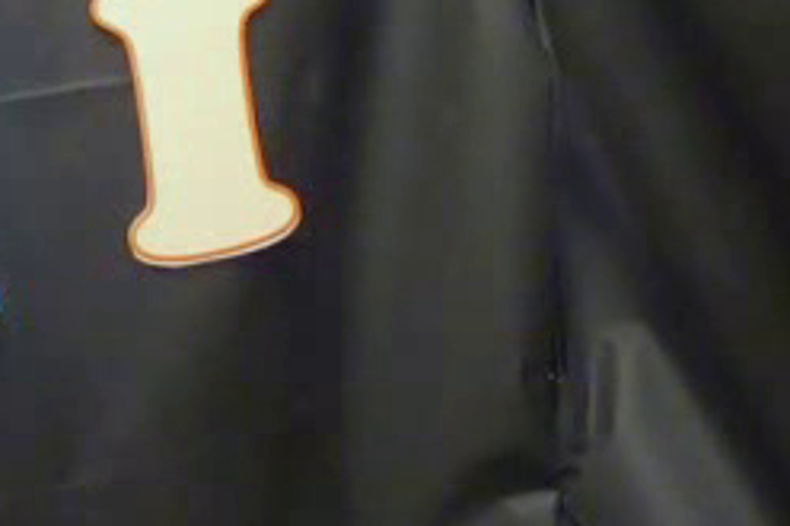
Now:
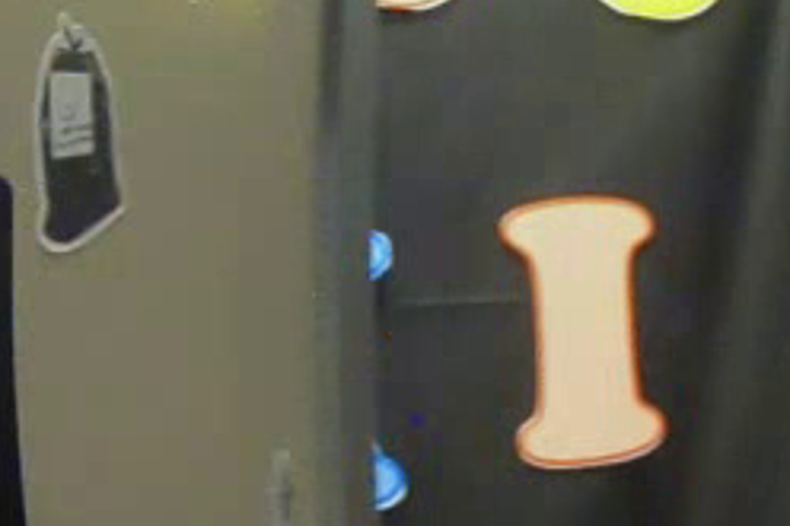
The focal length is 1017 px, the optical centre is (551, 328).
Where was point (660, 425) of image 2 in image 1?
[295, 208]
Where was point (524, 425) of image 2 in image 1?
[134, 220]
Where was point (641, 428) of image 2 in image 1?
[273, 213]
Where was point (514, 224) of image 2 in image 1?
[105, 4]
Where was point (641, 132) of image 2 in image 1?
out of view
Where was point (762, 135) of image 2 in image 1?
out of view
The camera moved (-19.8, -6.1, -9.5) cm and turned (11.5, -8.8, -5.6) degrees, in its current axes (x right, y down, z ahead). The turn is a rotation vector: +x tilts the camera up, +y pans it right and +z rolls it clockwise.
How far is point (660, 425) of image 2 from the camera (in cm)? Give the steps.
In image 1: (295, 208)
Lens distortion: too large to triangulate
Estimated depth: about 102.9 cm
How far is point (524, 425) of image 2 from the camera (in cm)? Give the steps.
In image 1: (134, 220)
Lens distortion: too large to triangulate
Estimated depth: about 97.4 cm
